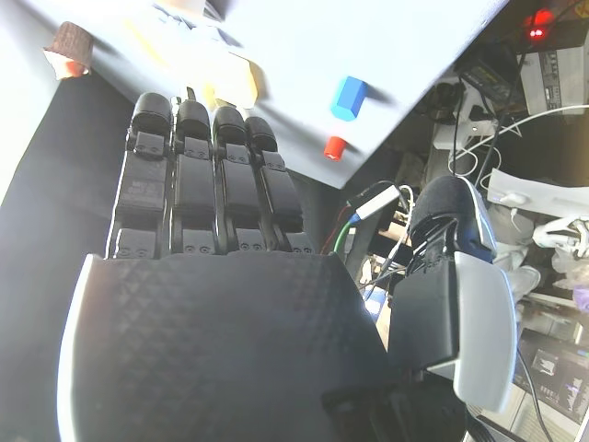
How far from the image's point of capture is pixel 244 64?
395mm
